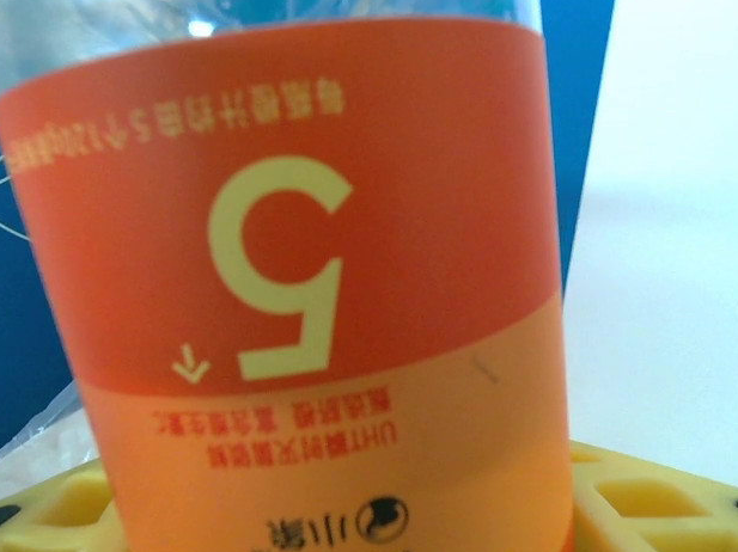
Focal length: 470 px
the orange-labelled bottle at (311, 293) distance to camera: 0.04 meters
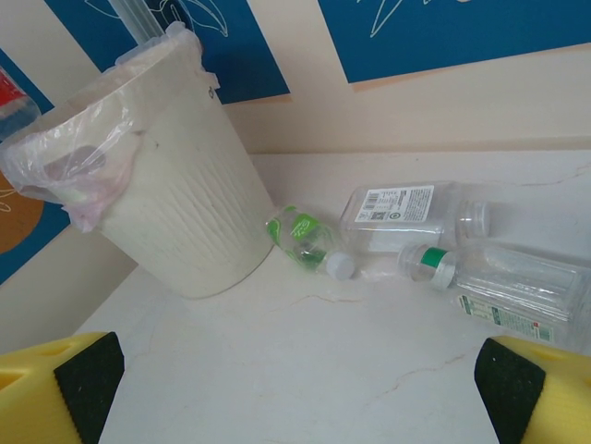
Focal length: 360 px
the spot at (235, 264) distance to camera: 0.52 meters
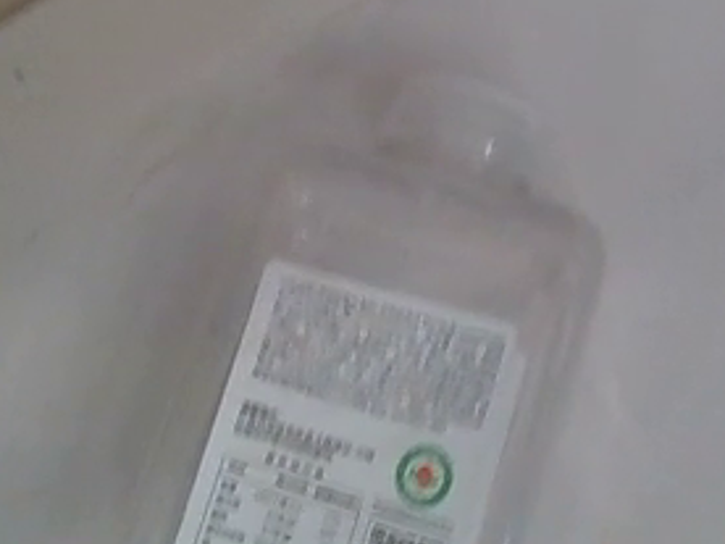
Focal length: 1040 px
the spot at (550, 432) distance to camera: 0.27 meters
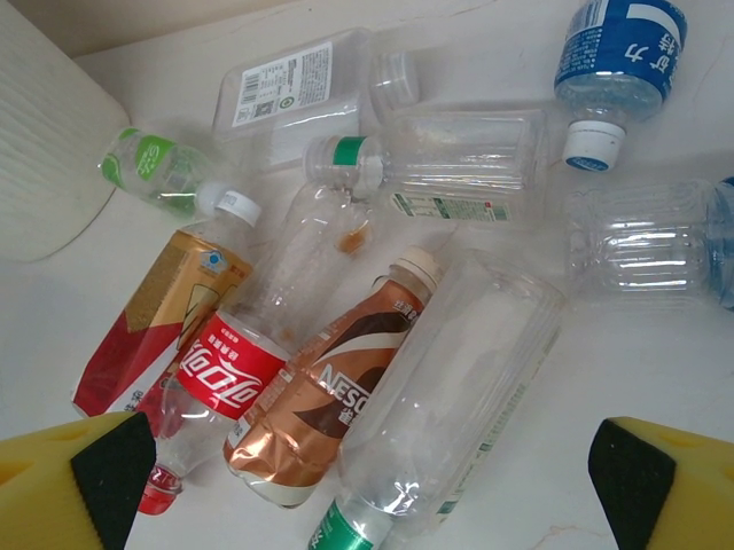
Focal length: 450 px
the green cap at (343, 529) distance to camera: 0.22 meters
